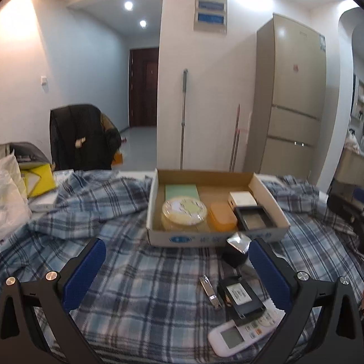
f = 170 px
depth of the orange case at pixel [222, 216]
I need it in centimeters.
29.1 cm
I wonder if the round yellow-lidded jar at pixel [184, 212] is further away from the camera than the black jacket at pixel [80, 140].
No
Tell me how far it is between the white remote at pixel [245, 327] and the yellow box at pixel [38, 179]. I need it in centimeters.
52.0 cm
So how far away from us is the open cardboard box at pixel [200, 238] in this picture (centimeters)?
24.0 cm
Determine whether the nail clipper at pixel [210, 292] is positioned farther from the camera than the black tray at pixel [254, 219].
No
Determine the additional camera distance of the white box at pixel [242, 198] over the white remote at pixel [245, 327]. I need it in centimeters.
21.1 cm
